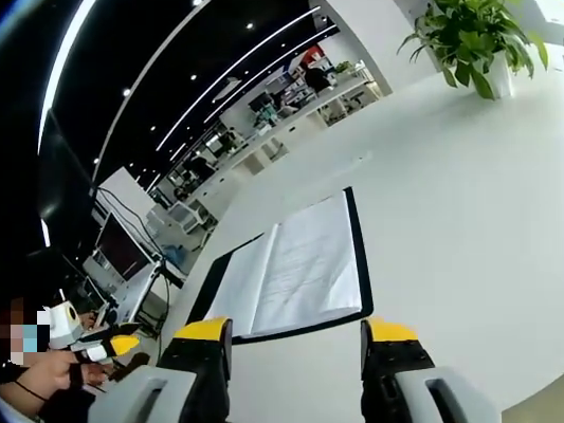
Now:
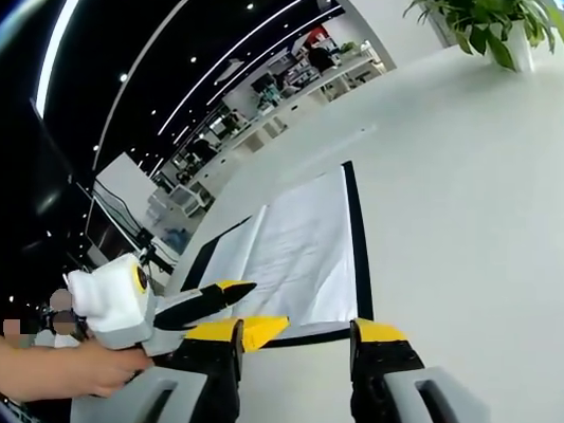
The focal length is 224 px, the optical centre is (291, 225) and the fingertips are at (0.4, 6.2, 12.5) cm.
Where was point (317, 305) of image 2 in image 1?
[331, 298]
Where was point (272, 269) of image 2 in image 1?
[289, 276]
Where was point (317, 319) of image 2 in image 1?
[332, 307]
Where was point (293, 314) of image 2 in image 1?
[312, 307]
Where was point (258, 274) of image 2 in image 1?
[278, 281]
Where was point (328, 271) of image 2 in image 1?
[338, 274]
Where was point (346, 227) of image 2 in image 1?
[350, 241]
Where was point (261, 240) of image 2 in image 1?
[277, 254]
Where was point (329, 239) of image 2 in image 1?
[337, 250]
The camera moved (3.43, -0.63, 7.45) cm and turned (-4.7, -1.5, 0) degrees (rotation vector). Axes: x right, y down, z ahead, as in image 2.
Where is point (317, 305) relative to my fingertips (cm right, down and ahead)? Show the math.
Same point in image 1: (331, 298)
Lens distortion: small
Corrected for the turn = (331, 298) rotated by (4.7, 1.5, 0) degrees = (336, 278)
Disparity in y = 278 - 305 = -27 px
Pixels from centre = 278 - 225 = 53 px
Depth = (focal length × move down - pixels from centre × move ahead) / disparity = (224 × (-0.63) - 53 × 7.45) / (-27) = (-141.12 - 394.85) / (-27) = -535.97 / (-27) = 19.9 cm
Right of the camera ≈ 2.4 cm
Down from the camera ≈ 7.5 cm
From the fingertips = (right, down, depth) - fingertips = (2.4, 7.5, 19.9) - (0.4, 6.2, 12.5) = (2.0, 1.3, 7.4) cm
If I closed now, would that point be between the fingertips? no
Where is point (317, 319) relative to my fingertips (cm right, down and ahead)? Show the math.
Same point in image 1: (332, 307)
Lens distortion: small
Corrected for the turn = (332, 307) rotated by (4.7, 1.5, 0) degrees = (337, 287)
Disparity in y = 287 - 319 = -32 px
Pixels from centre = 287 - 225 = 62 px
Depth = (focal length × move down - pixels from centre × move ahead) / disparity = (224 × (-0.63) - 62 × 7.45) / (-32) = (-141.12 - 461.9) / (-32) = -603.02 / (-32) = 18.8 cm
Right of the camera ≈ 2.4 cm
Down from the camera ≈ 8.5 cm
From the fingertips = (right, down, depth) - fingertips = (2.4, 8.5, 18.8) - (0.4, 6.2, 12.5) = (2.0, 2.3, 6.3) cm
If I closed now, would that point be between the fingertips? no
